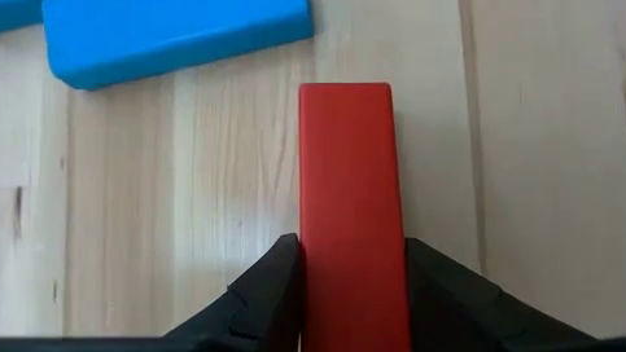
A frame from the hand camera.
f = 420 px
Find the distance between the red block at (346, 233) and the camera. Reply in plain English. Relative to the camera, the red block at (346, 233) sits at a depth of 9.8 cm.
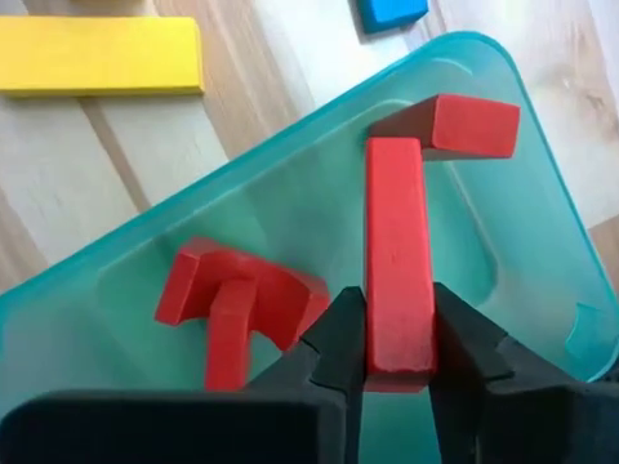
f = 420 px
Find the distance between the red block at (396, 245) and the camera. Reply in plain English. Relative to the camera, the red block at (396, 245) sits at a depth of 9.6 cm.
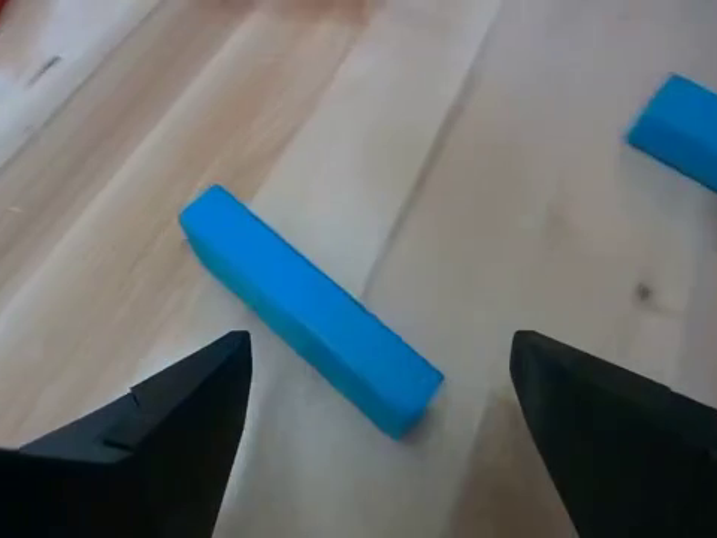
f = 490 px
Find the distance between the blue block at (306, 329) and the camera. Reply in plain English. Relative to the camera, the blue block at (306, 329) sits at a depth of 10.9 cm.
